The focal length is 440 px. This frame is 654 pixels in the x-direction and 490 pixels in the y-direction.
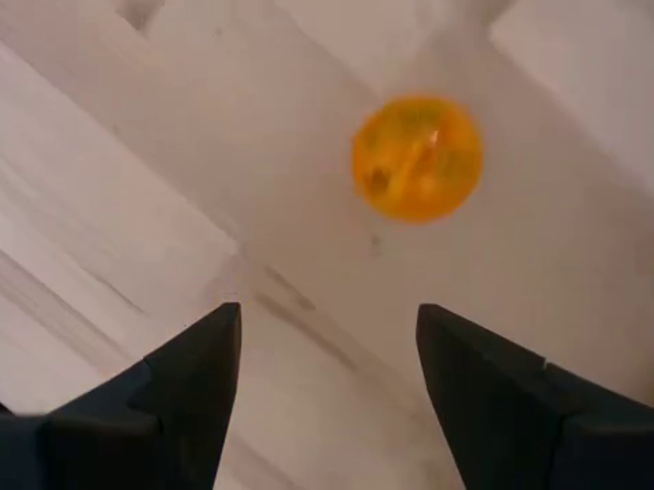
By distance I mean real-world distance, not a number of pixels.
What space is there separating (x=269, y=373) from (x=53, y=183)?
154 mm

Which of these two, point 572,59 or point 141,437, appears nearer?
point 141,437

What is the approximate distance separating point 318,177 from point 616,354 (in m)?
0.171

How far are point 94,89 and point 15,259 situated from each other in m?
0.109

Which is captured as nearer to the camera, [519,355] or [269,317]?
[519,355]

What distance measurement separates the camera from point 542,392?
66 mm

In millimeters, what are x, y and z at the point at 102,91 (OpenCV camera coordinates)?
(-108, -74, 205)

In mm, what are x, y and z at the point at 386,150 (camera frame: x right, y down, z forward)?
(26, -42, 196)

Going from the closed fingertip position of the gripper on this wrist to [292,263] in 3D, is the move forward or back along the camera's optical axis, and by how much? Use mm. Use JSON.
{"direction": "forward", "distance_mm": 115}

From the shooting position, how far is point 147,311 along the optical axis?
9.41 inches

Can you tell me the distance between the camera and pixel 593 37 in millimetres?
187

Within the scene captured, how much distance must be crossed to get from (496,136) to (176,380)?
18.0 centimetres

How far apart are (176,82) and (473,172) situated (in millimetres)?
142

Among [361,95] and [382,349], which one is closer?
[361,95]

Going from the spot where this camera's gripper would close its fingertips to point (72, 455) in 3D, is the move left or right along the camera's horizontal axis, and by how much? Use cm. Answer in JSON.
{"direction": "left", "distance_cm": 2.4}

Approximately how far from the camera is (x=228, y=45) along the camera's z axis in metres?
0.196

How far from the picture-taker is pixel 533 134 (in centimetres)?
19.9

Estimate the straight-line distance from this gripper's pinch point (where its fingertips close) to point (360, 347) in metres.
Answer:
0.132

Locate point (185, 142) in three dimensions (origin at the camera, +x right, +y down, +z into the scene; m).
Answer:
(-0.069, -0.050, 0.210)

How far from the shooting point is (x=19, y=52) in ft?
0.662

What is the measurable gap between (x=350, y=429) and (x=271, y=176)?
0.150m

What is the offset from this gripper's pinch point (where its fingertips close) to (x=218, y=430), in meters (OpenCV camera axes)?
(-0.023, 0.016, -0.029)

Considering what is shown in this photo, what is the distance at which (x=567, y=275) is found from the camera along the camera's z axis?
0.217 m

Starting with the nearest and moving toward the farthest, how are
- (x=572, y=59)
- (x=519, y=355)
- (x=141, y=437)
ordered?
(x=141, y=437)
(x=519, y=355)
(x=572, y=59)

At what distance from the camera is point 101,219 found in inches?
8.86

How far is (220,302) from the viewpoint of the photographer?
0.234 meters

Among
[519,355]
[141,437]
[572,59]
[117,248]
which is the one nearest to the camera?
[141,437]
